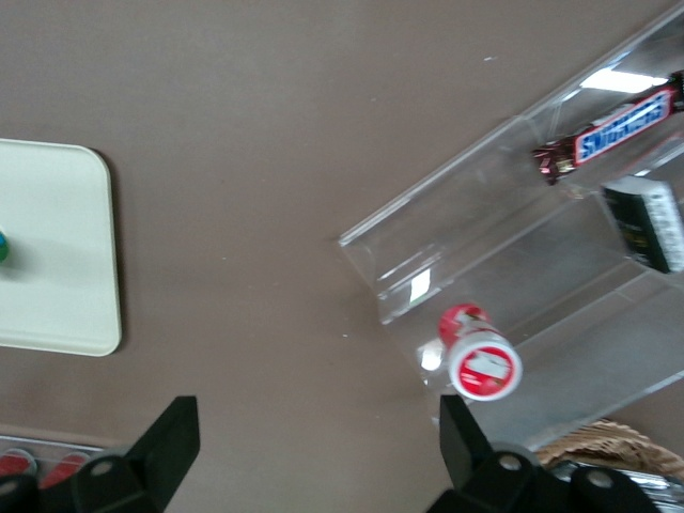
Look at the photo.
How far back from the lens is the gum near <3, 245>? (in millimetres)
About 502 millimetres from the camera.
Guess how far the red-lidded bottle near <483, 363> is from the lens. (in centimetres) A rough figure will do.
That's 32 centimetres.
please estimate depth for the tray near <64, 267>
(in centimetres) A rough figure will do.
Roughly 51 centimetres from the viewpoint.
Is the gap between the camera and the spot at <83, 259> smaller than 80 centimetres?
yes
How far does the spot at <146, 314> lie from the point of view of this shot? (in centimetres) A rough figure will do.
Somewhere near 52 centimetres.
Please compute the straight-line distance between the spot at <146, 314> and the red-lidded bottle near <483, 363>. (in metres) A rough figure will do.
Roughly 0.41 metres.
